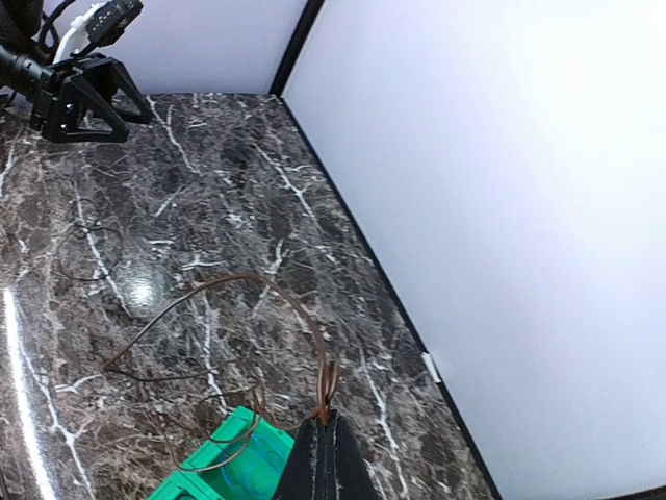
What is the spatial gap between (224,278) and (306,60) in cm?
62.3

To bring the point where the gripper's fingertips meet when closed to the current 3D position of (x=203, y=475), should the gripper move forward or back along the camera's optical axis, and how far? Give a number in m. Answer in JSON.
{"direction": "forward", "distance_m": 0.285}

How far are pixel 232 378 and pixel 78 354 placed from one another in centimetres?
22.3

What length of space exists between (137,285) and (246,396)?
22.9 cm

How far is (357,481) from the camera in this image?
62 millimetres

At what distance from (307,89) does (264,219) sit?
41.1 centimetres

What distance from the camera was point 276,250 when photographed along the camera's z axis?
2.070 ft

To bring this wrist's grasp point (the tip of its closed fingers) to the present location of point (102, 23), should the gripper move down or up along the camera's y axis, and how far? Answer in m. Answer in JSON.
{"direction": "up", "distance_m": 0.252}

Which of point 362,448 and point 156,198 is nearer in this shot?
point 362,448

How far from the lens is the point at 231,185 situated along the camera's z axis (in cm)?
66.8

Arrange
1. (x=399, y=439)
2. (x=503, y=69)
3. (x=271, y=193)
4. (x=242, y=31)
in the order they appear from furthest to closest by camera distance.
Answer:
(x=242, y=31), (x=271, y=193), (x=399, y=439), (x=503, y=69)

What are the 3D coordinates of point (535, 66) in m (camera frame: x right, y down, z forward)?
(0.309, -0.268, 0.408)

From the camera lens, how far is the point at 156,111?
2.288ft

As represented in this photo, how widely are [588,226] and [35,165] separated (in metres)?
0.909

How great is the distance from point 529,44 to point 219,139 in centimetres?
62.4

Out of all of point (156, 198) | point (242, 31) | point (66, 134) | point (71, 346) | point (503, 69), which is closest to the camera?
point (66, 134)

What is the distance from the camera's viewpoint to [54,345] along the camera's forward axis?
381 mm

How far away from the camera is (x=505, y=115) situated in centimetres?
46.9

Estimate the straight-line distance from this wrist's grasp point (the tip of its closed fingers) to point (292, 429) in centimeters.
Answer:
42.9

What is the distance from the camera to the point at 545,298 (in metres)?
0.463

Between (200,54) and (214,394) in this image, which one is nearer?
(214,394)

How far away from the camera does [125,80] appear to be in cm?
29.8

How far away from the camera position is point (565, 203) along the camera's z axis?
0.419 metres

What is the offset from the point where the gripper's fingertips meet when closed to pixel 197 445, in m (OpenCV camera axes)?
(-0.166, 0.203, 0.307)

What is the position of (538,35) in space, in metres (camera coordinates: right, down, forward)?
(0.313, -0.312, 0.389)

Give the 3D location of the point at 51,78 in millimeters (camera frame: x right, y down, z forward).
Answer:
(-238, -150, 224)

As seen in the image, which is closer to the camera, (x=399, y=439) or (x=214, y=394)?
(x=214, y=394)
